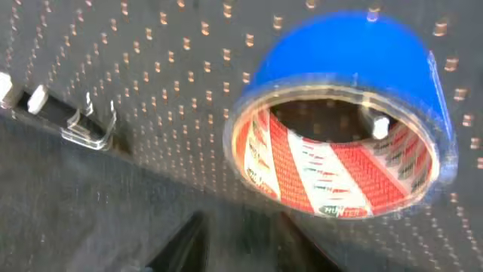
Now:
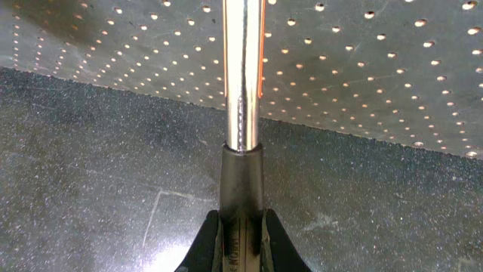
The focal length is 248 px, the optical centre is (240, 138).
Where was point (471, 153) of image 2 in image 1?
out of view
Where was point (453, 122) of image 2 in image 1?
out of view
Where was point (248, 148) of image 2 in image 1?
moved
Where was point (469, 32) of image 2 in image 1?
out of view
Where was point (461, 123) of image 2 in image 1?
out of view
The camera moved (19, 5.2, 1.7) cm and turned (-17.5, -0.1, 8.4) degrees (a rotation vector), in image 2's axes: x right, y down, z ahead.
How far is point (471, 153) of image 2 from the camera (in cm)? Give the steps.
In image 1: out of view, so can't triangulate
Depth ≈ 24.7 cm
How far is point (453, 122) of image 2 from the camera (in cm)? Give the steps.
In image 1: out of view, so can't triangulate
Depth ≈ 20.4 cm
